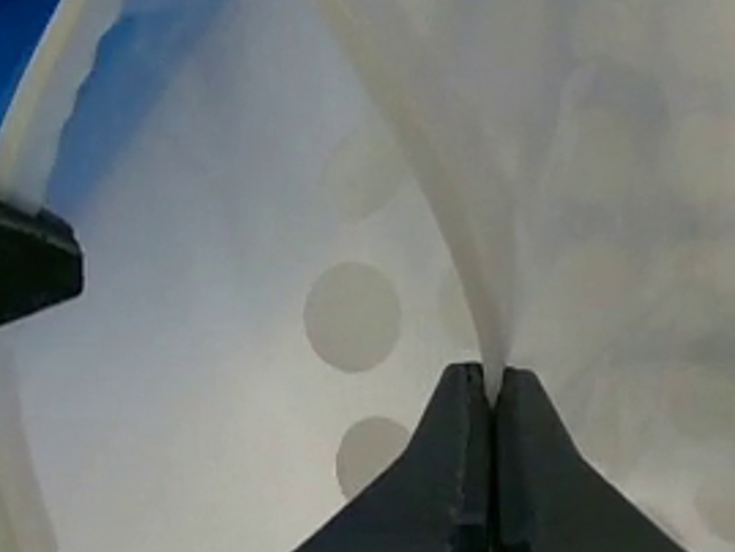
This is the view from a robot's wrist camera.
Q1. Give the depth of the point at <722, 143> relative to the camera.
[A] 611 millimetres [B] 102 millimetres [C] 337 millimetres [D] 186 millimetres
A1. [C]

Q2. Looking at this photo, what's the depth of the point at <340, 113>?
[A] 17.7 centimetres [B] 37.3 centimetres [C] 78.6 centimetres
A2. [B]

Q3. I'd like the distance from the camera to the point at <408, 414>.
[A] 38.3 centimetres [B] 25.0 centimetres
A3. [A]

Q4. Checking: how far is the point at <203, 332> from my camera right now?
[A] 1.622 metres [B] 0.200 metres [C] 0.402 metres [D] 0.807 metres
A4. [C]

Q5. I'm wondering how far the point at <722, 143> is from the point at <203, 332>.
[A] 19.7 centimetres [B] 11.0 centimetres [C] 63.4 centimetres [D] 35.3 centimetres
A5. [A]

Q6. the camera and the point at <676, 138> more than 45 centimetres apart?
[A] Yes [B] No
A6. [B]

